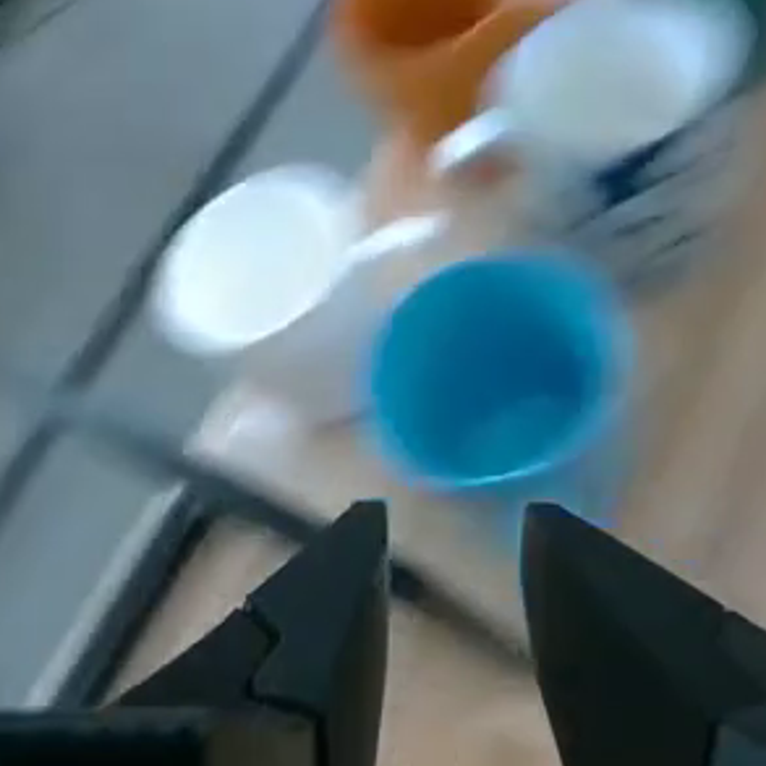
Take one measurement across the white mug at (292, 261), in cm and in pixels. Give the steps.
Physical span ≈ 8.8 cm
Edges: (241, 377), (332, 174)
Span in the image = √((332 - 241)² + (377 - 174)²) = 222 px
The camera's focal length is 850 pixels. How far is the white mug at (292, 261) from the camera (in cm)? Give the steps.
Depth = focal length · physical span / span in the image = 850 · 8.8 / 222 = 33.7 cm
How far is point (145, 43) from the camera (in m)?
2.199
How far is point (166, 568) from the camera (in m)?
0.439
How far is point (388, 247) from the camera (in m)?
0.320
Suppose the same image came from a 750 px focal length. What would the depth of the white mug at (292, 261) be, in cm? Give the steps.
Depth = focal length · physical span / span in the image = 750 · 8.8 / 222 = 29.7 cm
